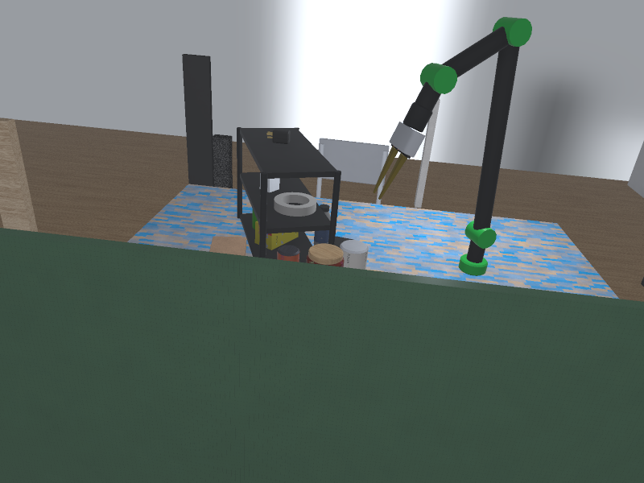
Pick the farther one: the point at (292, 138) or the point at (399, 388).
point at (292, 138)
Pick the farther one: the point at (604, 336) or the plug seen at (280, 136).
plug seen at (280, 136)
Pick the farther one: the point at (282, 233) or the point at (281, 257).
point at (282, 233)
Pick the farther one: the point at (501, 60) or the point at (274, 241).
point at (274, 241)
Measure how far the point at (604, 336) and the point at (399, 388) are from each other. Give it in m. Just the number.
0.30
